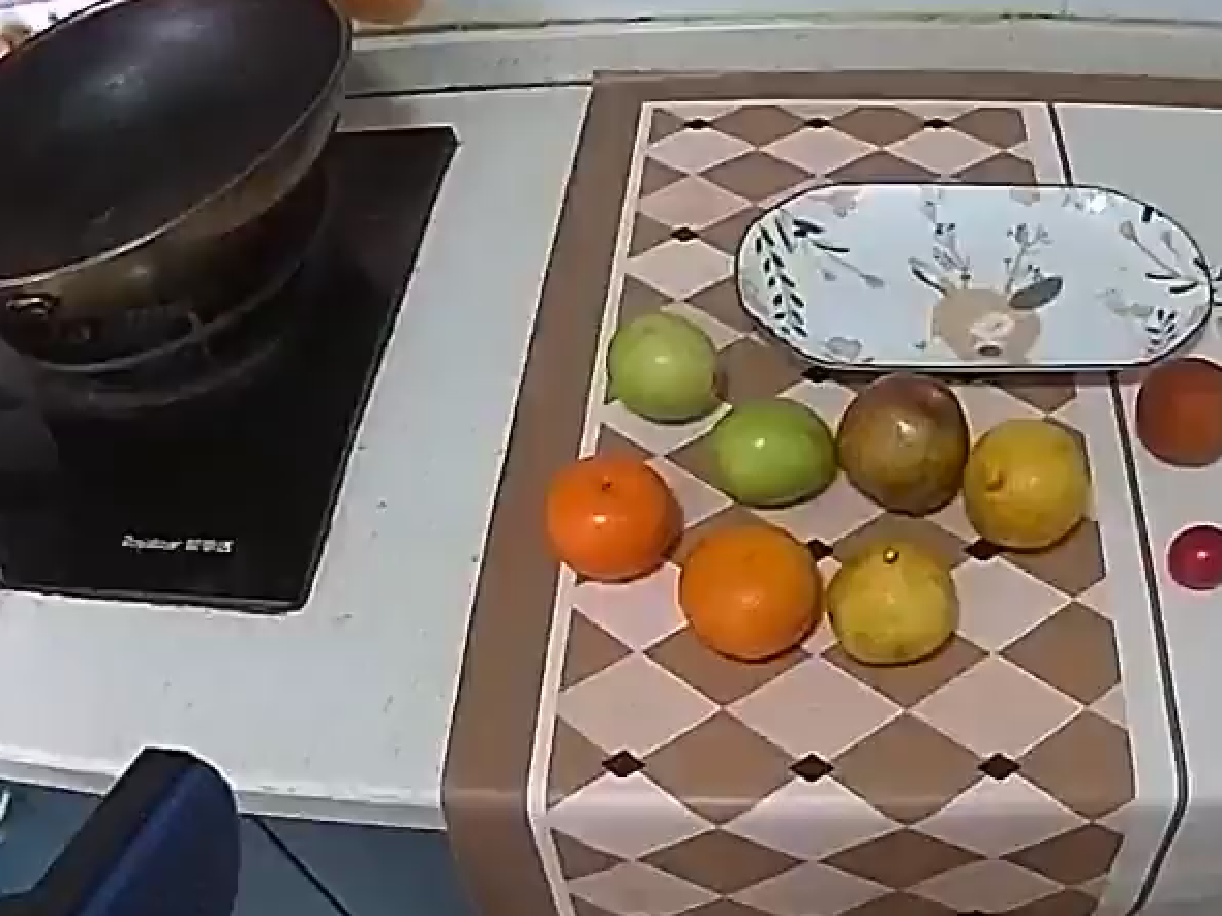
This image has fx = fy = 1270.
Input: To end up at the oval plate @ (983, 278), should the fruits be nudged left or right?
Options: right | left
Output: right
Input: left or right: which way must the checkered cloth @ (848, 805) shift to be centred horizontally in the frame?
Options: right | left
Output: left
Input: Moving the checkered cloth @ (848, 805) toward the fruits: up or down, as seen in the picture?
Options: down | up
Output: up
Input: From the checkered cloth @ (848, 805), which vertical direction in the image leads to the oval plate @ (983, 278)? Say up or down.
Options: up | down
Output: up
